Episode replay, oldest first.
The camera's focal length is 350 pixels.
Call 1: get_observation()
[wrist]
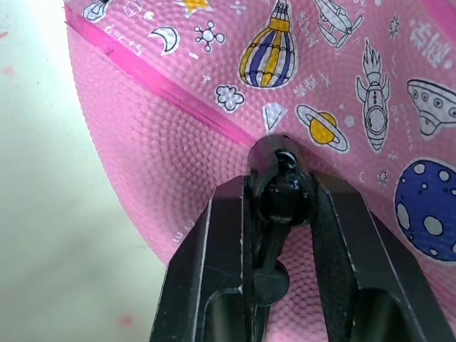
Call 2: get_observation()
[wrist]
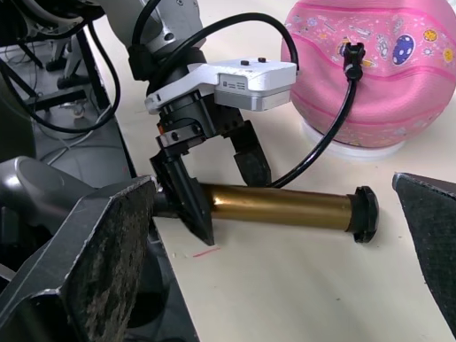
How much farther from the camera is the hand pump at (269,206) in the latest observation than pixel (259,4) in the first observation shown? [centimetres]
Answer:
16.2
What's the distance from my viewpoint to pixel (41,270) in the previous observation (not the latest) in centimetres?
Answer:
16.5
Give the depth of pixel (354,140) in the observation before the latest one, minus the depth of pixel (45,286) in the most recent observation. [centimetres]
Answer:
4.1
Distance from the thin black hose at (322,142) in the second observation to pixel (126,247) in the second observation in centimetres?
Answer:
22.3
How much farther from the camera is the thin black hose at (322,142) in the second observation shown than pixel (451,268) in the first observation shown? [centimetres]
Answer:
19.8
